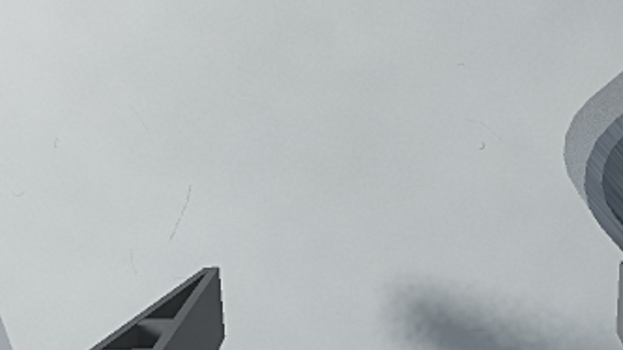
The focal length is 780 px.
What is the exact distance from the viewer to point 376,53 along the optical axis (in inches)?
6.63

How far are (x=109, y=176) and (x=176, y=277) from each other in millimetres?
28

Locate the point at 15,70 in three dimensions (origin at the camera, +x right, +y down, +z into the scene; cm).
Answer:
(-6.5, -2.3, 18.1)

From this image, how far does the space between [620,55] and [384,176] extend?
0.192 ft

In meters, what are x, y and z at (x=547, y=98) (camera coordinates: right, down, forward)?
(0.052, -0.017, 0.166)

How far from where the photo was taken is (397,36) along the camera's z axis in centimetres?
16.7

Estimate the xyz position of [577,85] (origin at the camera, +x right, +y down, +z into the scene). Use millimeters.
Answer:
(58, -20, 164)

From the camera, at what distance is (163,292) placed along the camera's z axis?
0.628ft

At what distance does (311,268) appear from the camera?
184mm

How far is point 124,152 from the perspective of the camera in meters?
0.18

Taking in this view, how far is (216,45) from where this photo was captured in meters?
0.17

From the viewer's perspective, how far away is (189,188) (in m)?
0.18

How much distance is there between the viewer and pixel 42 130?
7.26 inches

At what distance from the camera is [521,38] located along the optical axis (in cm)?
16.3
